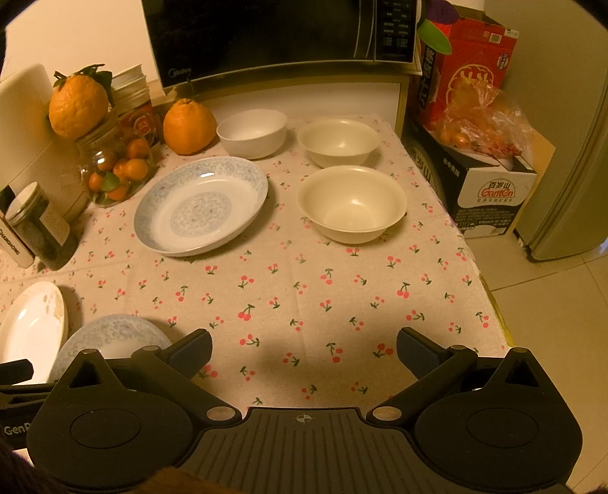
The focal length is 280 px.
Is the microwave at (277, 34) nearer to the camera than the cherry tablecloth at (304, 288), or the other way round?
the cherry tablecloth
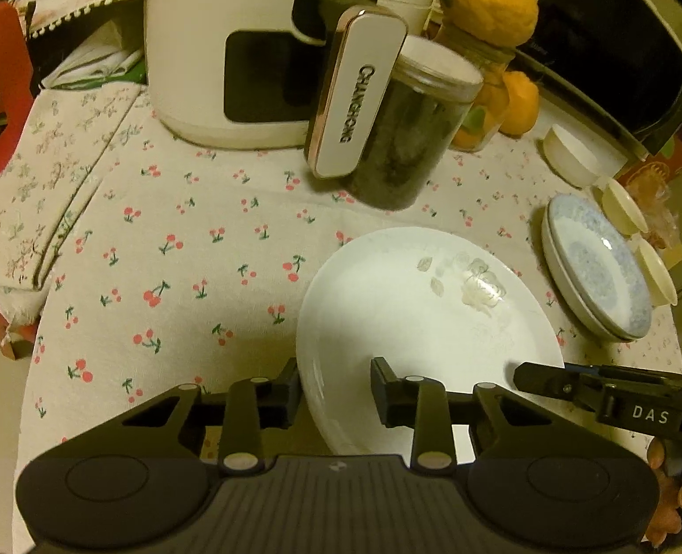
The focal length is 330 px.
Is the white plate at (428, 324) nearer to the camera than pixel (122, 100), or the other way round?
the white plate at (428, 324)
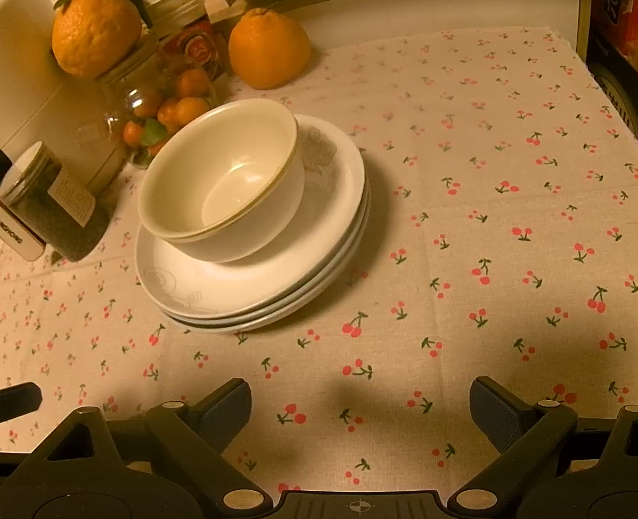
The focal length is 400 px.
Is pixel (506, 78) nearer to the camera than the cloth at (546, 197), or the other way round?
the cloth at (546, 197)
